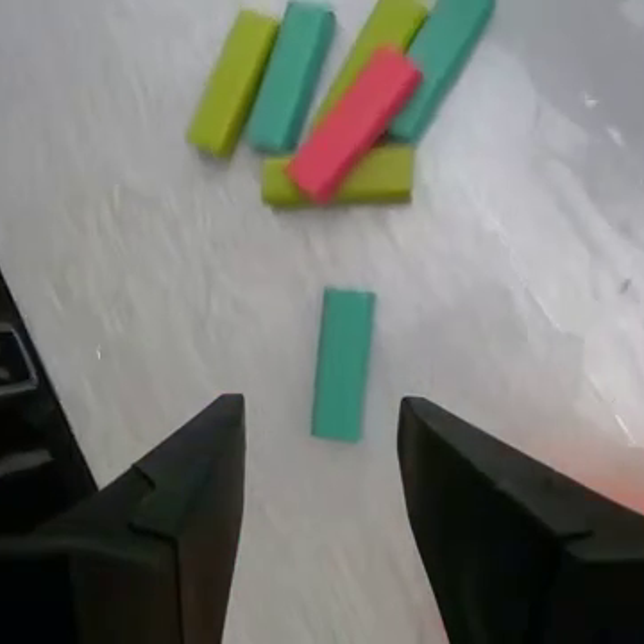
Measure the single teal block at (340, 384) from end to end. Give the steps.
Actual size ~ 7.6 cm
Edges: (335, 438), (349, 290)
Apparent size = sqrt((349 - 335)**2 + (438 - 290)**2) = 149 px
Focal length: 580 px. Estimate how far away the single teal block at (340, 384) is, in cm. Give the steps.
Depth = focal length * actual size / apparent size = 580 * 7.6 / 149 = 29.6 cm
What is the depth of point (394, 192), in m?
0.29
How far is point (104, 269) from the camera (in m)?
0.36
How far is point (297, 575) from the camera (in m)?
0.32
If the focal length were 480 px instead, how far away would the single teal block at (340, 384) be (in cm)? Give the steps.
Depth = focal length * actual size / apparent size = 480 * 7.6 / 149 = 24.5 cm
